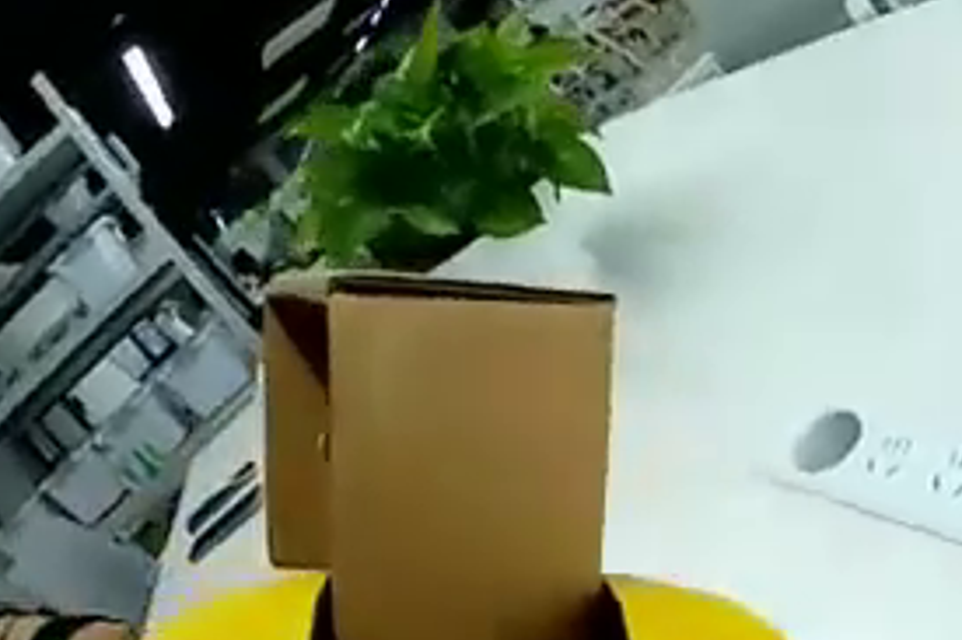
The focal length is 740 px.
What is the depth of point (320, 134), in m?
0.689
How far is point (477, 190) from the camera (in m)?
0.664
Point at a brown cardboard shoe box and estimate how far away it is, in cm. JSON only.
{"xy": [432, 410], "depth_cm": 9.5}
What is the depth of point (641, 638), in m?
0.087
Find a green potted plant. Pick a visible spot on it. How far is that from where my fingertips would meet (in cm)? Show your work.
Where the fingertips would meet: pixel (499, 552), depth: about 12.8 cm
Green potted plant: pixel (432, 166), depth: about 67.2 cm
Ahead = object depth - fingertip depth = 67.2 - 12.8 = 54.4 cm
Right of the fingertips: about -1.6 cm
Down from the fingertips: about -13.3 cm
Straight-line distance = sqrt(ahead^2 + right^2 + down^2) = sqrt(54.4^2 + (-1.6)^2 + (-13.3)^2) = 56.0 cm
